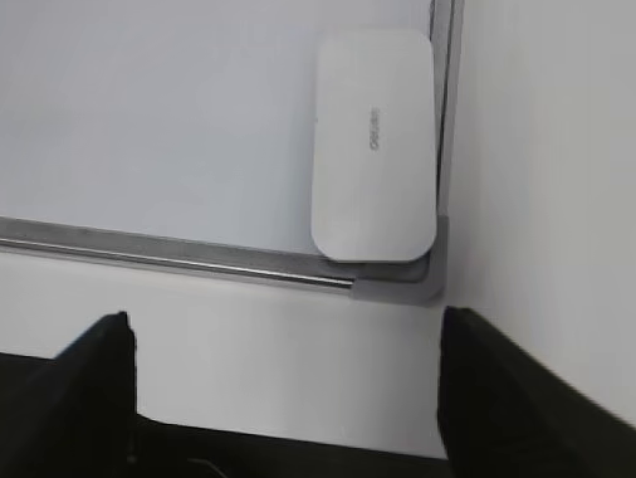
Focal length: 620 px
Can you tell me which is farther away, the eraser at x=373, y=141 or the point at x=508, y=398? eraser at x=373, y=141
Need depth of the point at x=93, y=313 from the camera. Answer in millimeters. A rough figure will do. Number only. 325
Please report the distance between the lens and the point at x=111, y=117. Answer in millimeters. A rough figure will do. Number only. 348
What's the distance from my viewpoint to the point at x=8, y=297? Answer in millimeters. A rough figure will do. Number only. 327
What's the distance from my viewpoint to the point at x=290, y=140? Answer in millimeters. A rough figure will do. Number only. 342
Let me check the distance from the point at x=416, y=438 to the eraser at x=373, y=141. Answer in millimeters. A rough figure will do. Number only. 148
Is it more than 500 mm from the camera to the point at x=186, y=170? No.
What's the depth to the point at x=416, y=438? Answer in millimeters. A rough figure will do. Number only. 308
